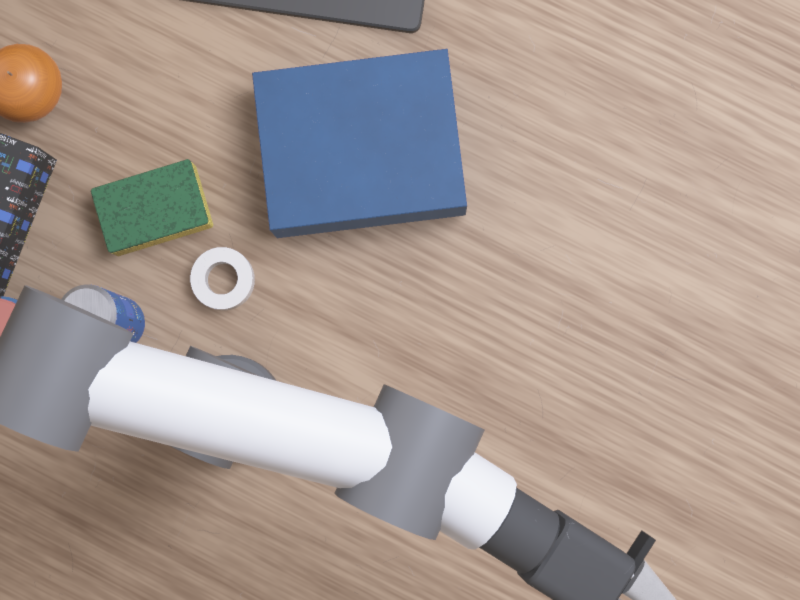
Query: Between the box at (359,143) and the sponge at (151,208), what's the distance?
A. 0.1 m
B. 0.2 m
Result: B
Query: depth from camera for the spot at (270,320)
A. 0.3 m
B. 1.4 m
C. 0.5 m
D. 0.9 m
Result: B
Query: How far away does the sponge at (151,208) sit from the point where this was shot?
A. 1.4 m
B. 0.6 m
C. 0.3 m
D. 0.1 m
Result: A
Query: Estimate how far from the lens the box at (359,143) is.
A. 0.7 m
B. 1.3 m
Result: B
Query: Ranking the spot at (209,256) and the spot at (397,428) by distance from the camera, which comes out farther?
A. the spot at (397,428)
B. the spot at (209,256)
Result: B
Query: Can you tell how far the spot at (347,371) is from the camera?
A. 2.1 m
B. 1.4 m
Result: B
